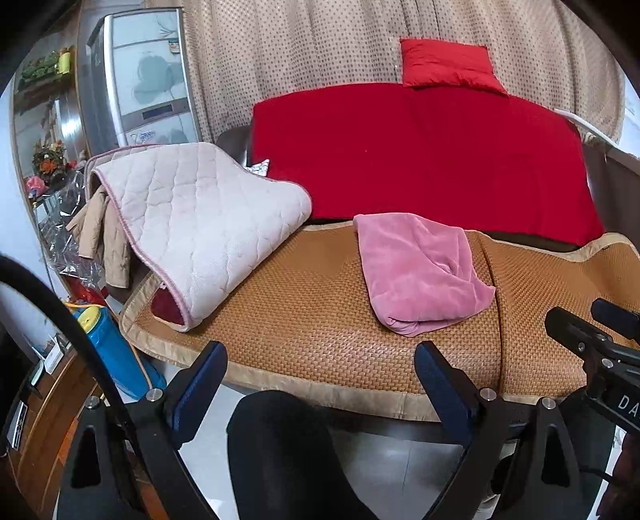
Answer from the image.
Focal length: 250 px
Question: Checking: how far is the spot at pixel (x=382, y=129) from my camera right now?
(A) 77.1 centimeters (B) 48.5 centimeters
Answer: (A)

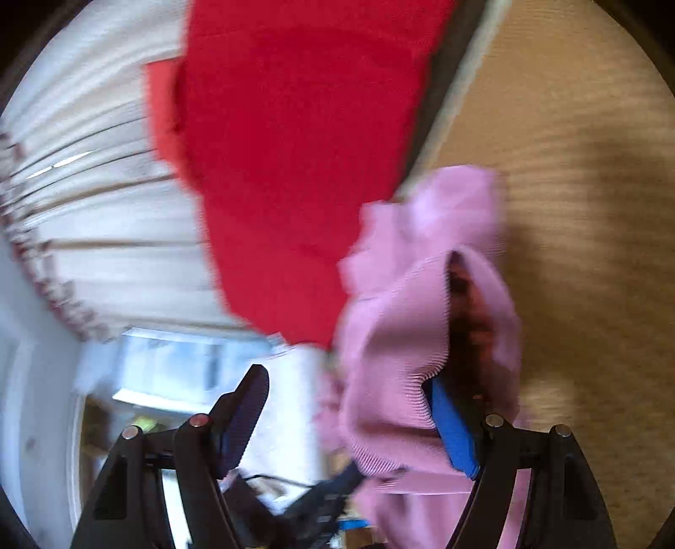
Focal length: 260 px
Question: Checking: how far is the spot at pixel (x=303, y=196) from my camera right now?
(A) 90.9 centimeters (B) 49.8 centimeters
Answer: (B)

